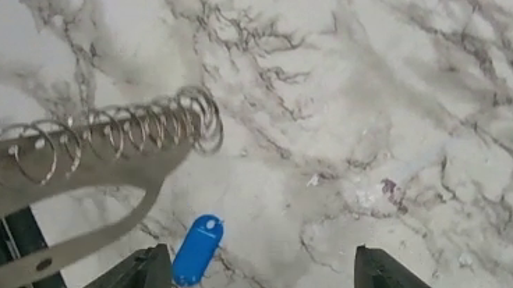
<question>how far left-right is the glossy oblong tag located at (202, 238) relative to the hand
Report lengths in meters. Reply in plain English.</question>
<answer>Best guess: 0.043 m left.</answer>
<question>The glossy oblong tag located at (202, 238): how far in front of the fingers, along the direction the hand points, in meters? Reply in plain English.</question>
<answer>About 0.121 m, forward only.</answer>
